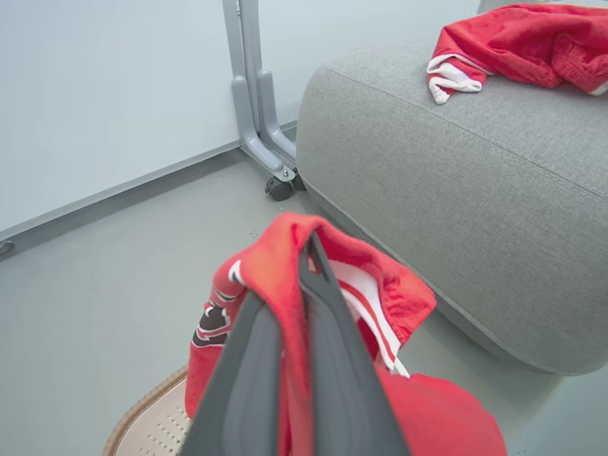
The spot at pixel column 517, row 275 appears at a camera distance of 344 mm.
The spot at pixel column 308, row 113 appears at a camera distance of 533 mm.
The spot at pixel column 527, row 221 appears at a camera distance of 320 mm.
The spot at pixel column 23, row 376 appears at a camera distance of 457 mm.
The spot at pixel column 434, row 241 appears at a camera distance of 414 mm.
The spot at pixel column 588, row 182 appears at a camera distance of 293 mm.
